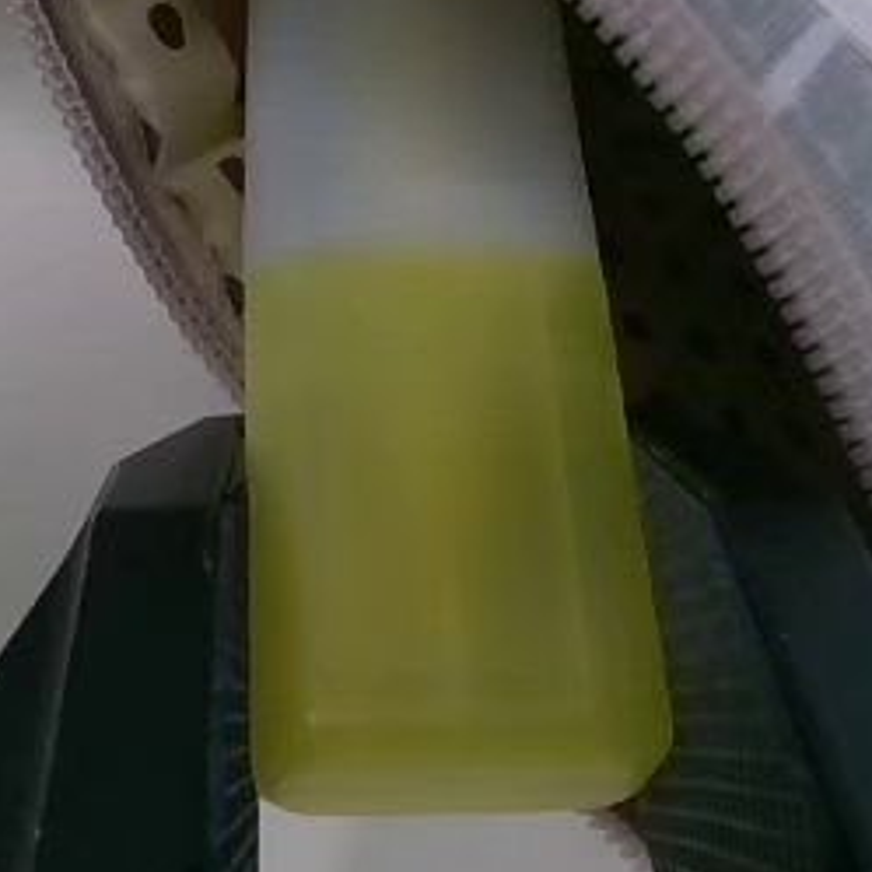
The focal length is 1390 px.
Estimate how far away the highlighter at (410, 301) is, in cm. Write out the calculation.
True span ≈ 2.4 cm
Opposite edges: (248, 305), (608, 297)
Span in pixels = √((608 − 248)² + (305 − 297)²) = 360 px
Depth = focal length × true span ÷ span in pixels = 1390 × 2.4 ÷ 360 = 9.3 cm
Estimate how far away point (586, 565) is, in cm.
8.1
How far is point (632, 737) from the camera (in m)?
0.078
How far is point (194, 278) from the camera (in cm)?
10.7
